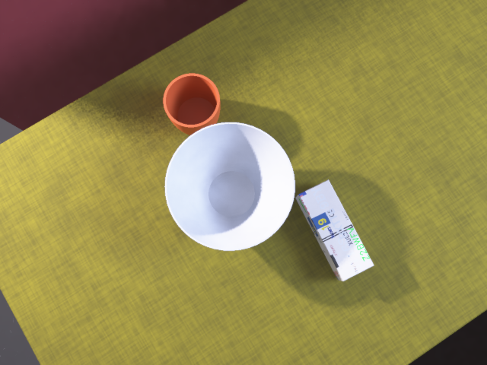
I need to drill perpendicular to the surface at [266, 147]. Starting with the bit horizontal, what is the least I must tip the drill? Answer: 29°
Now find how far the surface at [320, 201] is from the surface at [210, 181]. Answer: 15.6 cm
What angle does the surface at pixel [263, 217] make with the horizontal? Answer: 58°
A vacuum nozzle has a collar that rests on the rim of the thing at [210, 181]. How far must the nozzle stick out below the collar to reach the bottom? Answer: 7.7 cm
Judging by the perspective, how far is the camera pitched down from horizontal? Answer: 80°
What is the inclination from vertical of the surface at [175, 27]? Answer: 0°
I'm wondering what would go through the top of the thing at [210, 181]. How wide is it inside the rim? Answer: 15.7 cm
